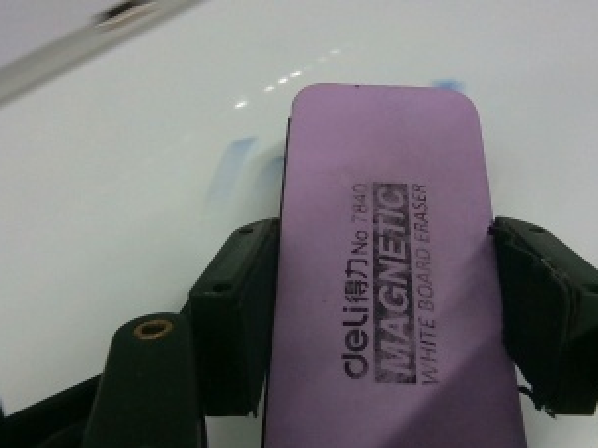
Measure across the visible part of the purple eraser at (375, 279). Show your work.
Actual size ~ 4.4 cm
Endpoints: (279, 279), (498, 279)
Size in the image = 498 - 279 = 219 px
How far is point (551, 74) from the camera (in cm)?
15.8
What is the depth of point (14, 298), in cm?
12.6
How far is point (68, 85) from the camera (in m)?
0.159
